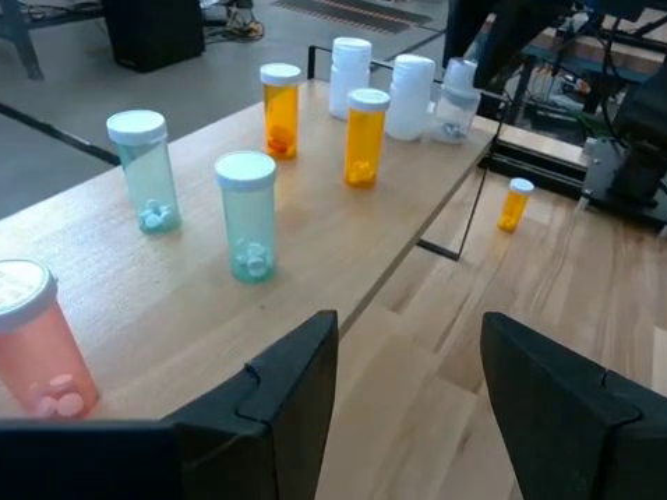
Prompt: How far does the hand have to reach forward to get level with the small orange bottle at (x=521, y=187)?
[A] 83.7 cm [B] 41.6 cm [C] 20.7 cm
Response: [B] 41.6 cm

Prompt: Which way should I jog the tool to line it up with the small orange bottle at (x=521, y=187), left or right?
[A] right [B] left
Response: [A] right

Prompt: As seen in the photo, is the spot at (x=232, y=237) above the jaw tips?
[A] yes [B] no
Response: [A] yes

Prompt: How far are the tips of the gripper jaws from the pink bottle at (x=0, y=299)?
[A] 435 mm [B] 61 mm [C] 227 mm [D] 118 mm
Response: [D] 118 mm

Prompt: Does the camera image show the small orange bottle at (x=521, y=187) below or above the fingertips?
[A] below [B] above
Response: [B] above

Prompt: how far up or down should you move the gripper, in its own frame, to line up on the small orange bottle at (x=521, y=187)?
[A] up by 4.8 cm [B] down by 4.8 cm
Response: [B] down by 4.8 cm

